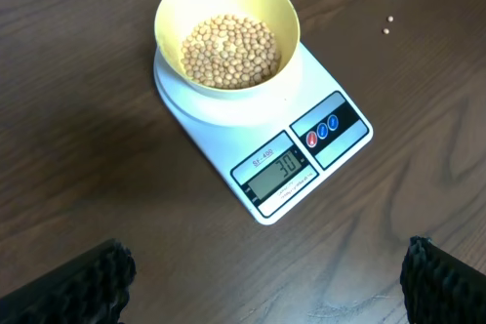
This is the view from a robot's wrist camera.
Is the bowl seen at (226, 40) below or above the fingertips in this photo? above
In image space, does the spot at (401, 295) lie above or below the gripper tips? below
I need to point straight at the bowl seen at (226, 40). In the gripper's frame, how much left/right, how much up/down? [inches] 1.6 in to the left; 1.3 in up
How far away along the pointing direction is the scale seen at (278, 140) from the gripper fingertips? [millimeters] about 204 mm
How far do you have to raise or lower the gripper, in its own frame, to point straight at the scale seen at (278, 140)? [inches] 2.1 in down
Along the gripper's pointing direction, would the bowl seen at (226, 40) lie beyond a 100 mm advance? yep
